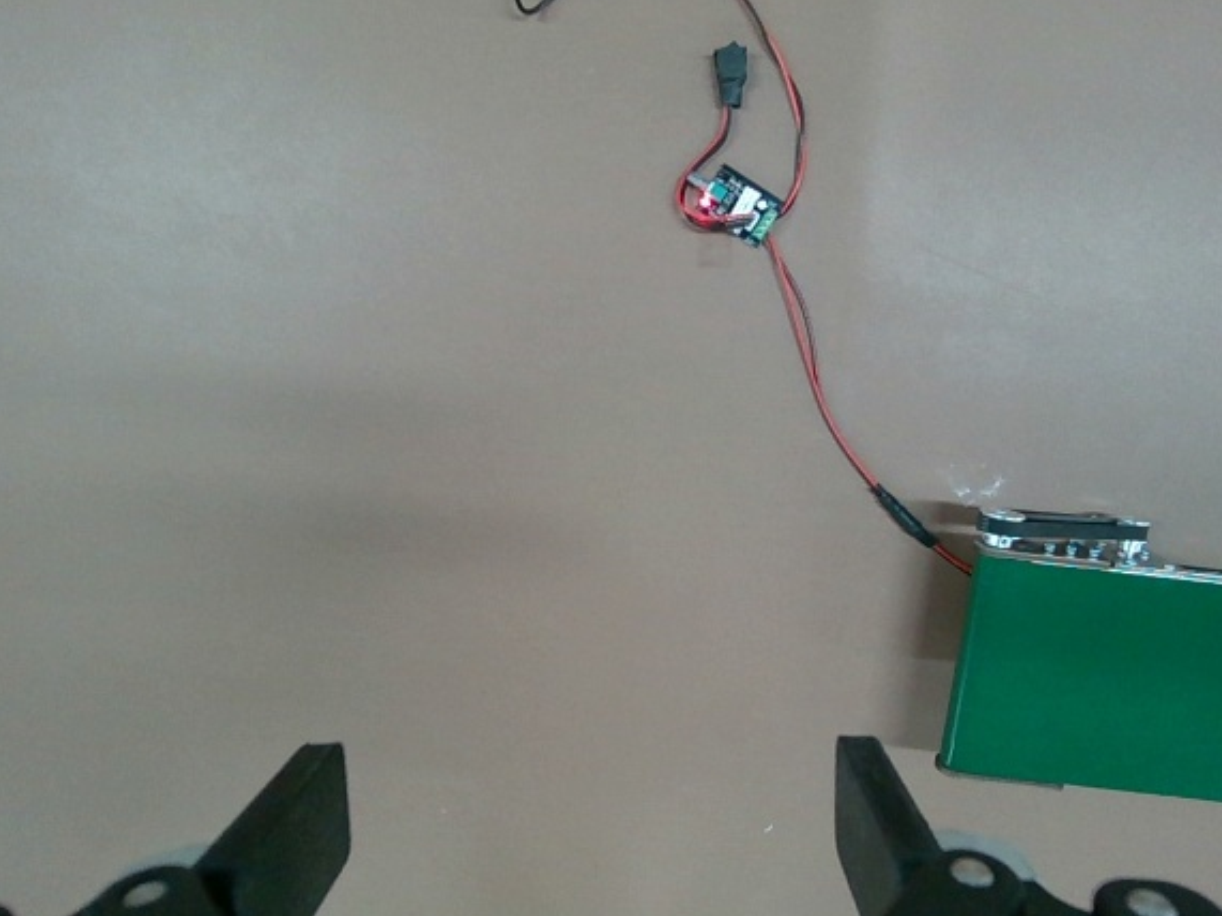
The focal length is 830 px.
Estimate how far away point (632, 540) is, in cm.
60.1
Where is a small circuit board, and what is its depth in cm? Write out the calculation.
Position in the image: (730, 195)
Edge pixels: (697, 178), (771, 226)
Size in the image = sqrt((771 - 697)^2 + (226 - 178)^2) = 88 px
Actual size ≈ 5.8 cm
Depth = focal length * actual size / size in the image = 830 * 5.8 / 88 = 54.7 cm
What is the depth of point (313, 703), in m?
0.63
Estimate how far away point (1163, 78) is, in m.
0.54
